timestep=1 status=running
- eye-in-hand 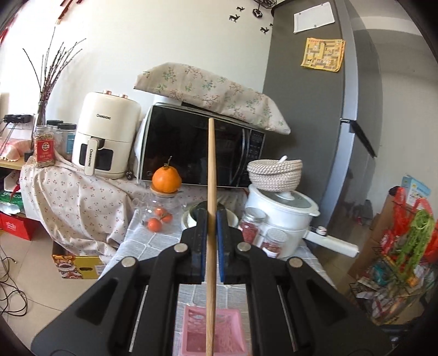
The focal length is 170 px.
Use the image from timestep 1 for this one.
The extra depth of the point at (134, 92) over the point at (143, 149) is 0.19m.
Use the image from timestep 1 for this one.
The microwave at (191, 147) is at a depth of 0.55m.
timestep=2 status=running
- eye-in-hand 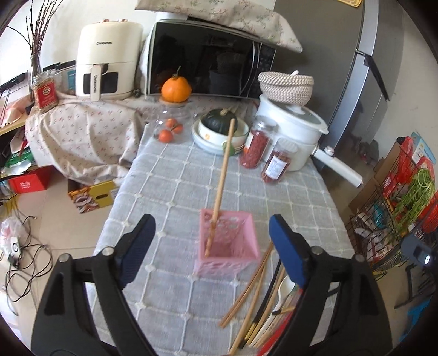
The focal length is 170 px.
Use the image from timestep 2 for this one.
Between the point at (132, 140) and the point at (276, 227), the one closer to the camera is the point at (276, 227).
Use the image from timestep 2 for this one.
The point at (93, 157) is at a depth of 0.49m.
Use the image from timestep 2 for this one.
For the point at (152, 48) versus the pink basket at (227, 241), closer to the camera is the pink basket at (227, 241).
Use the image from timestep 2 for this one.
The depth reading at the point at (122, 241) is 0.07m.
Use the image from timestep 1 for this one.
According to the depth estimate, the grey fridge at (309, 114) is 0.63m from the camera.
